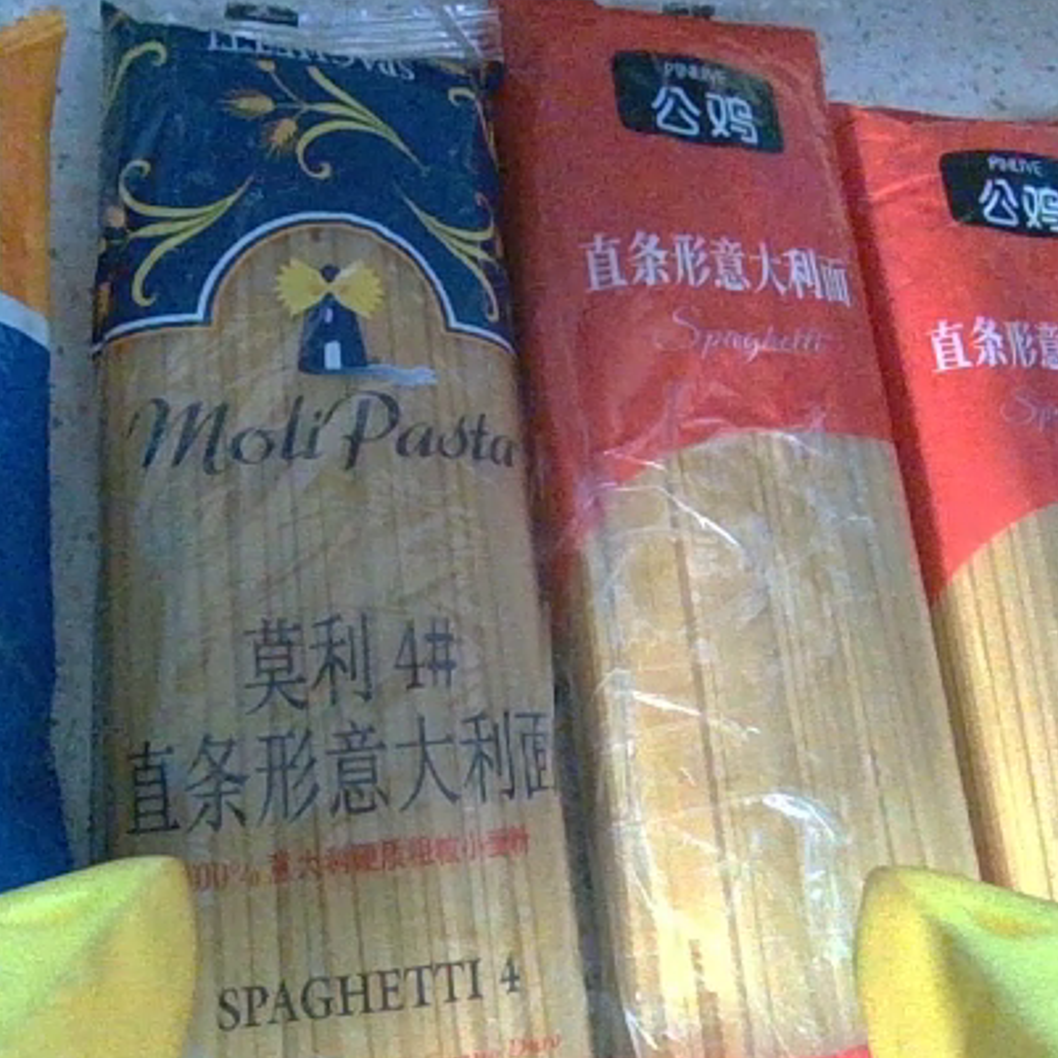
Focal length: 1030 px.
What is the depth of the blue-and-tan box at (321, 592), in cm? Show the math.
Actual size ≈ 7.2 cm
Endpoints: (105, 617), (533, 569)
Size in the image = sqrt((533 - 105)^2 + (617 - 569)^2) = 431 px
Distance from the camera = focal length * actual size / size in the image = 1030 * 7.2 / 431 = 17.2 cm
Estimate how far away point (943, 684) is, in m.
0.212
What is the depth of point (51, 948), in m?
0.073
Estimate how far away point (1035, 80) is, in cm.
29.9
